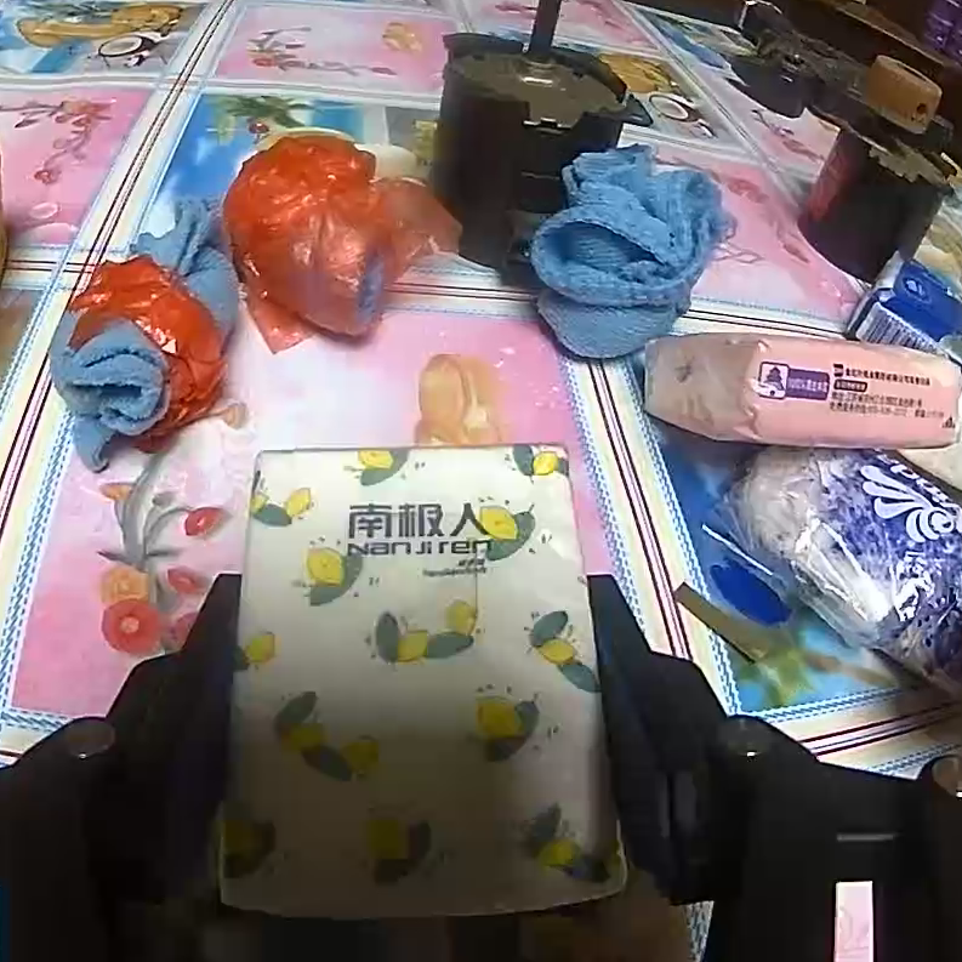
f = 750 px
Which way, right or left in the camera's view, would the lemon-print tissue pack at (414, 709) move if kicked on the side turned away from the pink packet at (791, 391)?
right
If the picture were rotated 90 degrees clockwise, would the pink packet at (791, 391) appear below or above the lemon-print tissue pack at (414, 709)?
below
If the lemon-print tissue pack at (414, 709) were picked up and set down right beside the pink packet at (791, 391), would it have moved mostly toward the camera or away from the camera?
away from the camera
